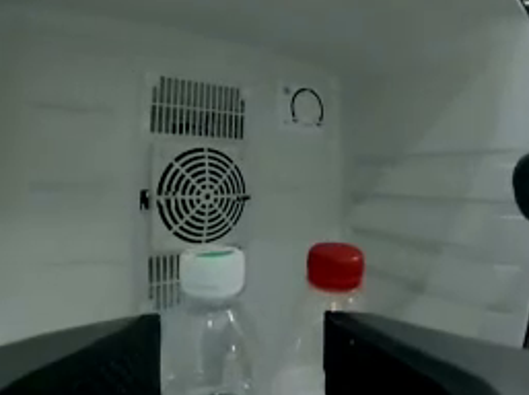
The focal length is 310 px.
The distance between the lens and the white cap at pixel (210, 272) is 5.5 inches.
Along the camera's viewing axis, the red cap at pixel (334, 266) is 6.2 inches out.
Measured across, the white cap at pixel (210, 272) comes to 1.2 inches.
